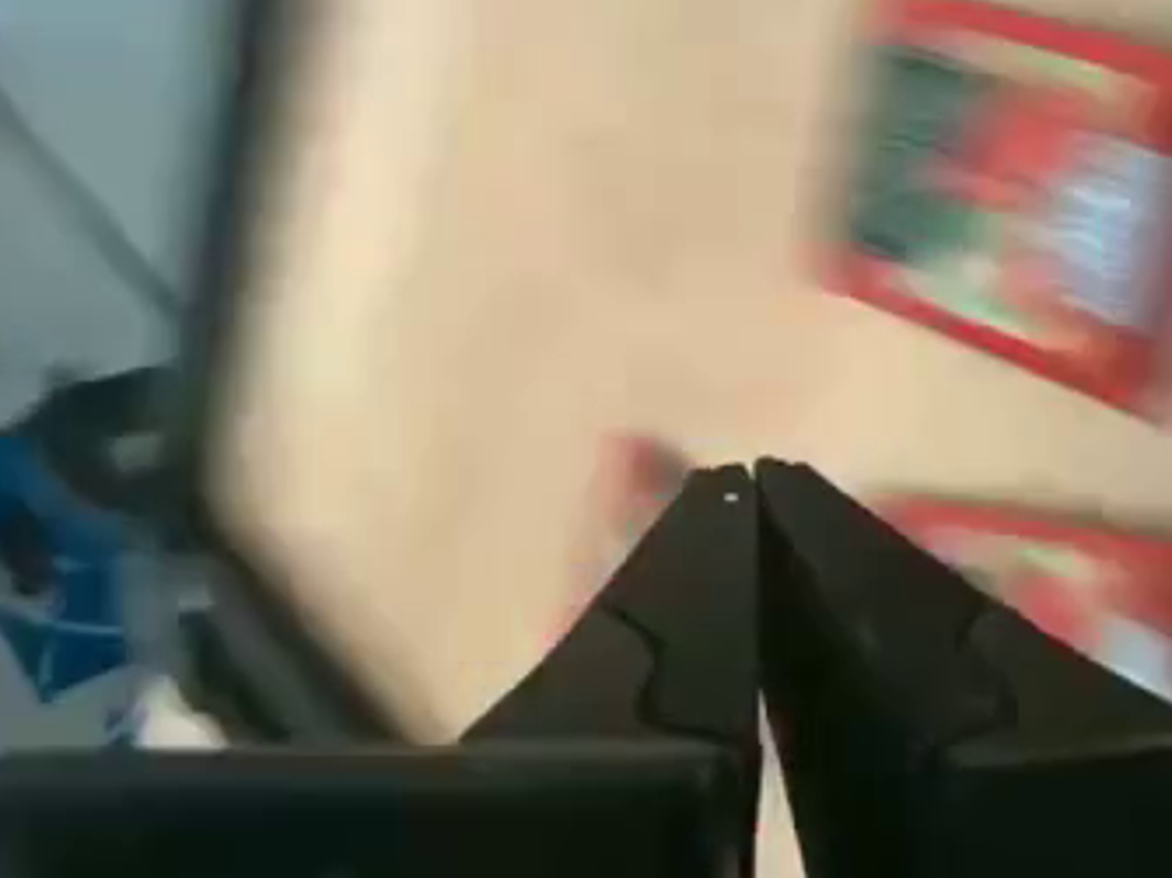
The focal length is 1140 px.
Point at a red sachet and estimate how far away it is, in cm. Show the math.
Position in the image: (1040, 197)
Edges: (980, 349), (1069, 19)
Size in pixels = sqrt((1069 - 980)^2 + (349 - 19)^2) = 342 px
Real size ≈ 6.4 cm
Distance from the camera = focal length * real size / size in pixels = 1140 * 6.4 / 342 = 21.3 cm
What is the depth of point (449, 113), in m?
0.31
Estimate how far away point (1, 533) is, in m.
2.50
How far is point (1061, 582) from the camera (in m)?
0.22
